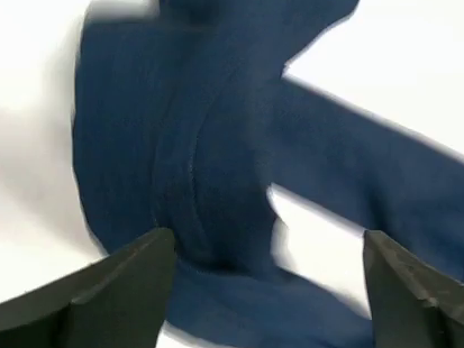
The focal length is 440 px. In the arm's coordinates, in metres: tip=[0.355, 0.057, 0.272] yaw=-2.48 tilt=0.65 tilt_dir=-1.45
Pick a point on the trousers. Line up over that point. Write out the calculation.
Trousers: at (160, 109)
Going straight down, the gripper lands at: (169, 113)
Gap right in the image ≈ -0.011 m
Gap up in the image ≈ 0.011 m
Image right, in the arm's axes = (cos(yaw), sin(yaw)) = (cos(-2.48), sin(-2.48)) = (-0.789, -0.614)
Image up, in the arm's axes = (-sin(yaw), cos(yaw)) = (0.614, -0.789)
Move = gap right × image right + gap up × image up = -0.011 × (-0.789, -0.614) + 0.011 × (0.614, -0.789) = (0.015, -0.002) m
Target = tip + move = (0.355, 0.057) + (0.015, -0.002) = (0.370, 0.055) m
Distance to move = √(0.015² + (-0.002)²) = 0.015 m
Lined up to begin with (within 0.02 m)? 0.015 < 0.02, so yes
